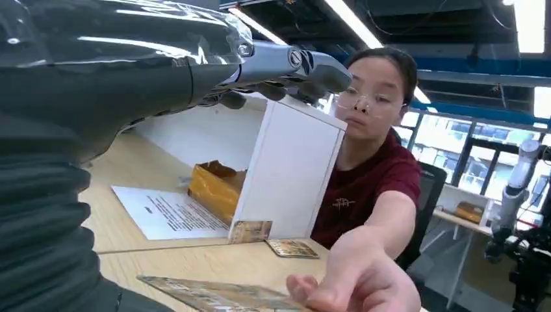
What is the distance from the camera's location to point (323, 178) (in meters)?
0.528

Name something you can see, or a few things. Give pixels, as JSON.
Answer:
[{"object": "card", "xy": [221, 295]}]
